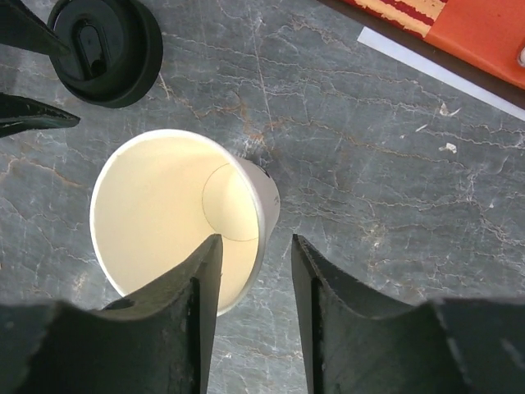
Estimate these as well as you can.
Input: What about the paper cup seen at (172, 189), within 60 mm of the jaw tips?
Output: no
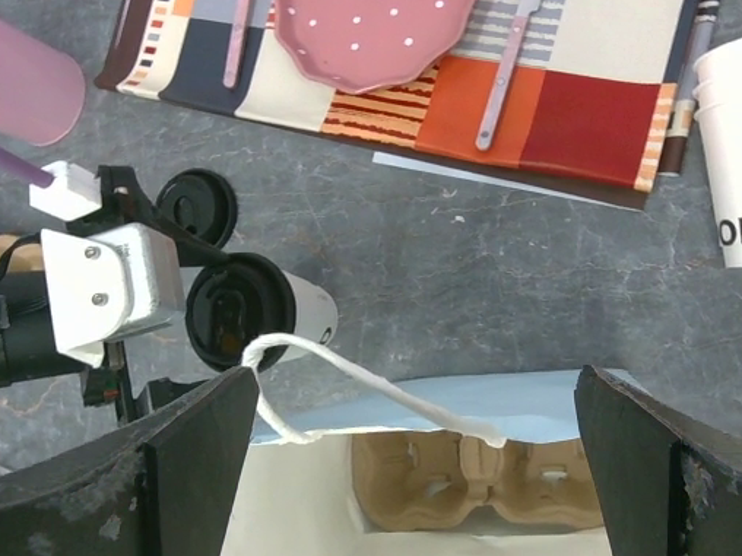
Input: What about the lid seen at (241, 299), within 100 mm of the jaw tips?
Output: no
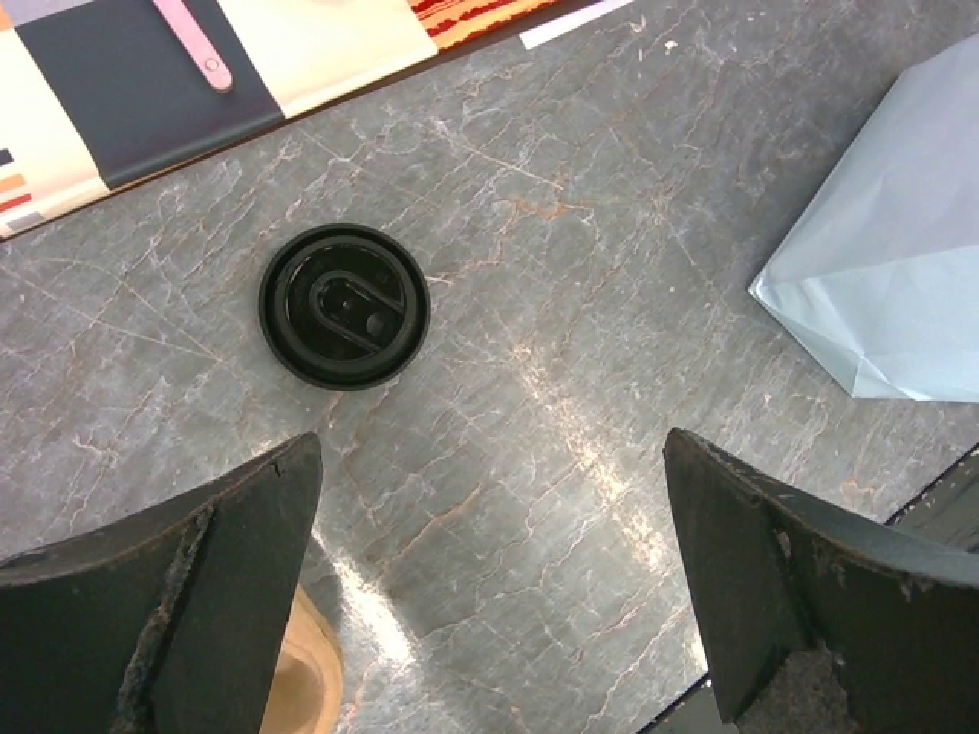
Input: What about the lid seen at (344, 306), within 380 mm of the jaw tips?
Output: yes
